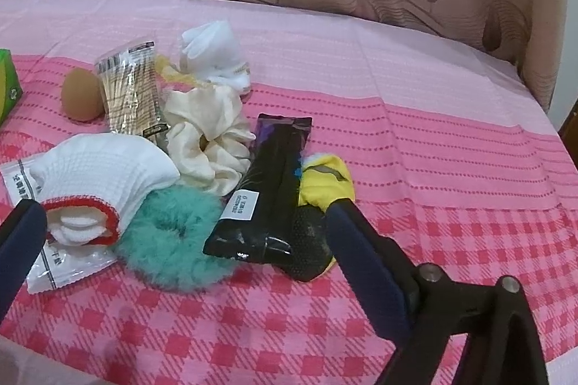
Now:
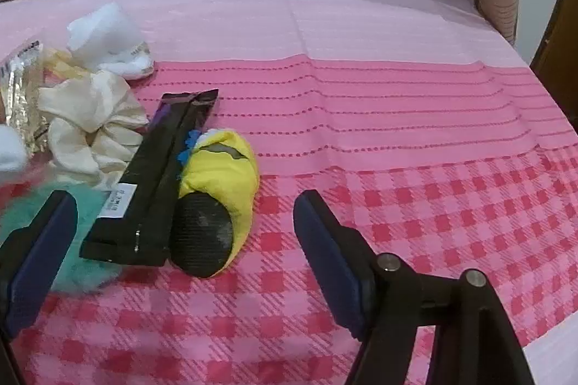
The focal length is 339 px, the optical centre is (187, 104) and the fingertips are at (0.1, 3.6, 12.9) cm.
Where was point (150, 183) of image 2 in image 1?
[270, 192]
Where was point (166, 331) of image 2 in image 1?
[269, 328]
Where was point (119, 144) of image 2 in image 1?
[230, 154]
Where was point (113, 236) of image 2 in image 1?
[241, 236]
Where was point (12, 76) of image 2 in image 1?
[121, 71]
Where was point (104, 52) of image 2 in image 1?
[210, 65]
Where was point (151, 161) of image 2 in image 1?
[268, 174]
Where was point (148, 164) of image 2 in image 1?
[265, 175]
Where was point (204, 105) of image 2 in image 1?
[303, 130]
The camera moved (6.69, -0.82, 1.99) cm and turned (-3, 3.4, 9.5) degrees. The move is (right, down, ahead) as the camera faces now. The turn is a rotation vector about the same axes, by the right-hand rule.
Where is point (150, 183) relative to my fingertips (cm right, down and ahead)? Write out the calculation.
In image 1: (270, 192)
Lens distortion: small
Corrected for the turn = (270, 192) rotated by (3, -3.4, -9.5) degrees = (260, 159)
Shift in x = 260 − 150 = 110 px
Pixels from centre = 260 − 187 = 73 px
Depth = (focal length × move right − pixels from centre × move ahead) ÷ shift = (339 × 6.69 − 73 × 1.99) ÷ 110 = (2267.91 − 145.27) ÷ 110 = 2122.64 ÷ 110 = 19.3 cm
Right of the camera = (x − centre x) × depth ÷ focal length = (150 − 187) × 19.3 ÷ 339 = -2.1 cm
Down from the camera = (y − centre y) × depth ÷ focal length = (183 − 104) × 19.3 ÷ 339 = 4.5 cm
From the fingertips = (right, down, depth) − fingertips = (-2.1, 4.5, 19.3) − (0.1, 3.6, 12.9) = (-2.2, 0.9, 6.4) cm
Between the fingers? no
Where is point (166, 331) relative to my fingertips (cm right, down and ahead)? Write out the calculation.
In image 1: (269, 328)
Lens distortion: too large to triangulate
Depth by eye ≈ 14.7 cm
Right of the camera ≈ -1.1 cm
Down from the camera ≈ 11.8 cm
From the fingertips = (right, down, depth) − fingertips = (-1.1, 11.8, 14.7) − (0.1, 3.6, 12.9) = (-1.2, 8.2, 1.8) cm
Between the fingers? no
